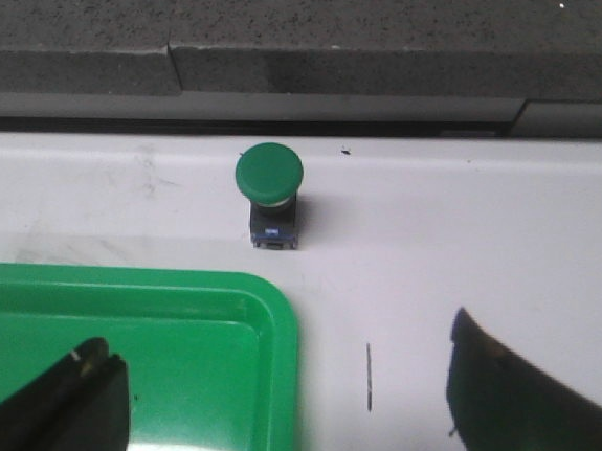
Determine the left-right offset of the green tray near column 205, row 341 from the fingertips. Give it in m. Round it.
Best guess: 0.05 m to the left.
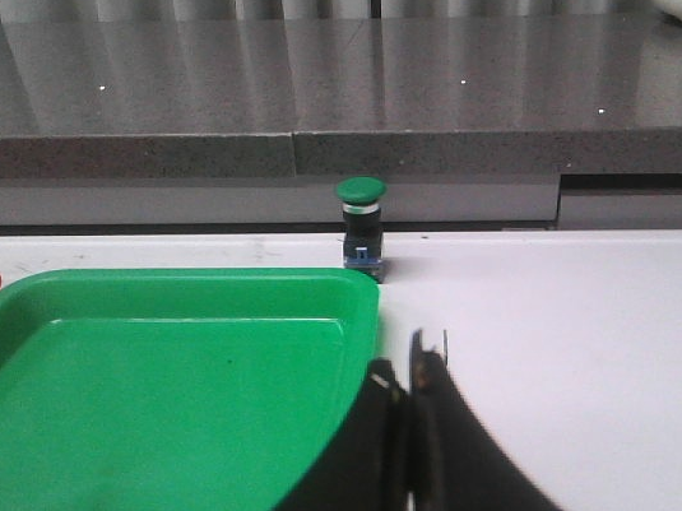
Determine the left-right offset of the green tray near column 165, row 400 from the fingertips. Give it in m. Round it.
Best guess: 0.14 m to the left.
